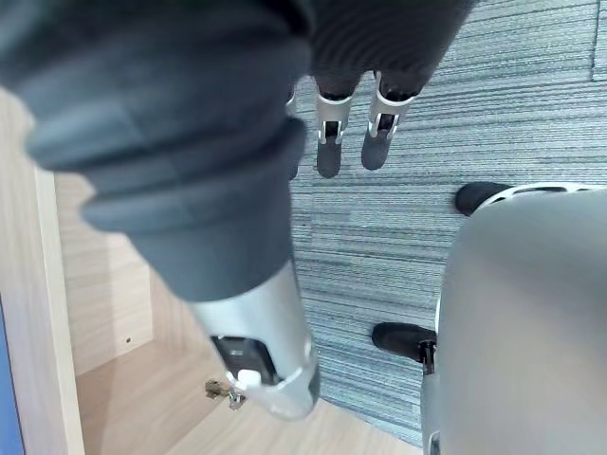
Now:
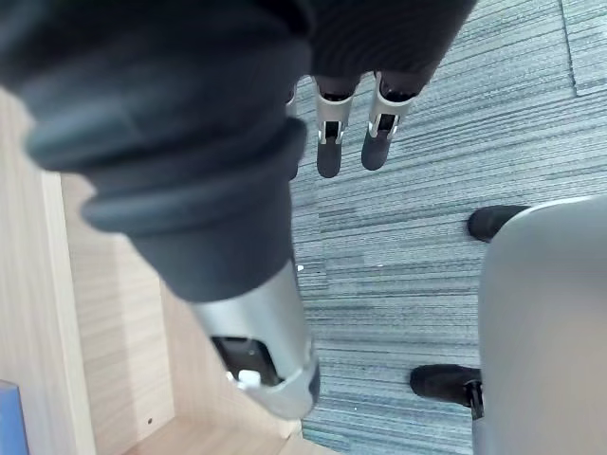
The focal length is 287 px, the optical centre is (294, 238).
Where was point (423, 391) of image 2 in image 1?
[382, 344]
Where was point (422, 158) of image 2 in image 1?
[426, 122]
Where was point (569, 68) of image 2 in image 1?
[592, 49]
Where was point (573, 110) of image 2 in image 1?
[584, 94]
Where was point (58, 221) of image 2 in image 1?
hidden
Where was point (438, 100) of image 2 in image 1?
[454, 60]
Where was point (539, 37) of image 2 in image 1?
[570, 8]
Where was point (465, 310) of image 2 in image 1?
[435, 278]
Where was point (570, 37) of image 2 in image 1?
[601, 14]
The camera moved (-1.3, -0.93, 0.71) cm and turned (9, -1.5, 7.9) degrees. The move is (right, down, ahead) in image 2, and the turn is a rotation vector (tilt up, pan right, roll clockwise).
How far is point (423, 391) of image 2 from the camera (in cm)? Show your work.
In image 1: (382, 344)
Lens distortion: small
With the camera's turn undone = (382, 344) rotated by (-9, 1.5, -7.9) degrees = (415, 385)
Shift in x = 415 - 423 = -8 px, too small to triangulate
Depth by eye ≈ 55.8 cm
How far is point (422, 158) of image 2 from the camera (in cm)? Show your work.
In image 1: (426, 122)
Lens distortion: small
With the camera's turn undone = (426, 122) rotated by (-9, 1.5, -7.9) degrees = (414, 154)
Shift in x = 414 - 422 = -8 px, too small to triangulate
Depth by eye ≈ 55.3 cm
